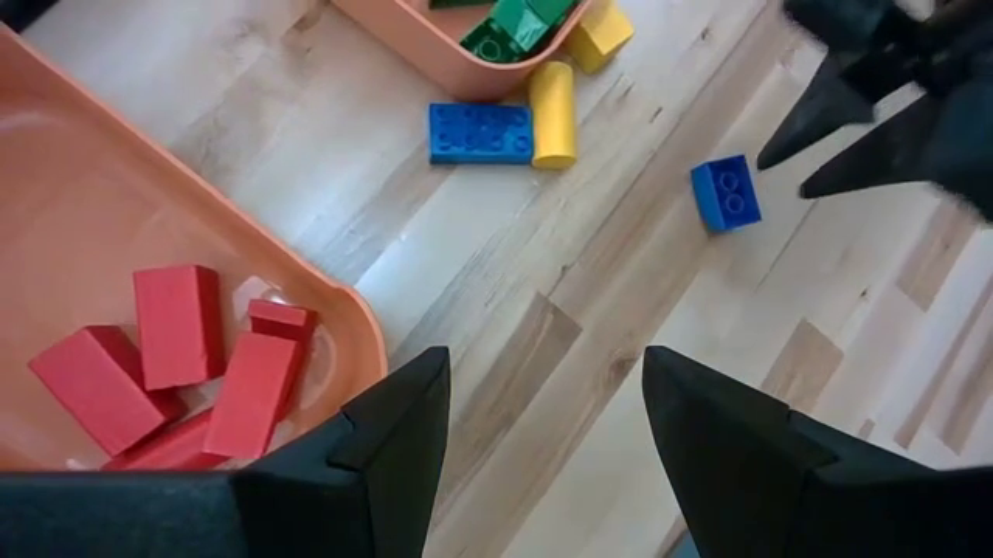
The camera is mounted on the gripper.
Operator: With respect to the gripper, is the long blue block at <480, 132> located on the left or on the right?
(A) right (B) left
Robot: (B) left
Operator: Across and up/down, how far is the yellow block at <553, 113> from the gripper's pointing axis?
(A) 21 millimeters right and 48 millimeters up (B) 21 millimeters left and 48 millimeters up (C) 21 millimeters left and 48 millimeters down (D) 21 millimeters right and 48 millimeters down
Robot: (A) 21 millimeters right and 48 millimeters up
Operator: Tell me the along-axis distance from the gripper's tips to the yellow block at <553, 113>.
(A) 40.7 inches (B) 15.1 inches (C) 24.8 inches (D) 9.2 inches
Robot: (D) 9.2 inches
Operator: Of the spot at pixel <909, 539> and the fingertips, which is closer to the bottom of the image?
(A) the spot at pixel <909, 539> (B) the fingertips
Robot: (A) the spot at pixel <909, 539>
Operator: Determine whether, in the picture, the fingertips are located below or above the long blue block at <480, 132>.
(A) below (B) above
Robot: (A) below
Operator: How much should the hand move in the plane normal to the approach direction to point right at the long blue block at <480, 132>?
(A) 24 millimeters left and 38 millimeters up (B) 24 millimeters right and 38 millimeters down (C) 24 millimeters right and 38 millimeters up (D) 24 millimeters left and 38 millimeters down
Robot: (A) 24 millimeters left and 38 millimeters up
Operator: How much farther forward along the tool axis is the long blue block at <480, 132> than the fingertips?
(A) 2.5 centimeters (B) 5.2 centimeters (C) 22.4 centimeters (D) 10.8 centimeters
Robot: (C) 22.4 centimeters
